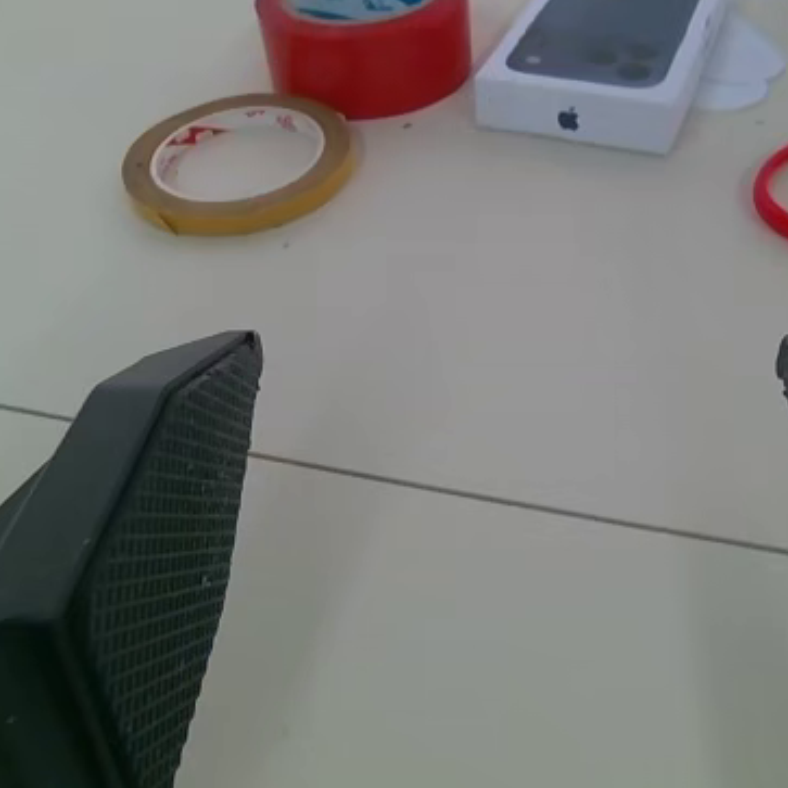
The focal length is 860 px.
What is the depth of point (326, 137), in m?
0.403
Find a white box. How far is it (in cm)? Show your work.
Location: (626, 24)
Endpoints: (513, 23), (708, 54)
Apparent size = sqrt((708 - 513)**2 + (54 - 23)**2) = 197 px
True size ~ 9.8 cm
Distance from the camera = focal length * true size / apparent size = 860 * 9.8 / 197 = 42.8 cm
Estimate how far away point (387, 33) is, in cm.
40.9
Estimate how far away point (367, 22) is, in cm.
41.2
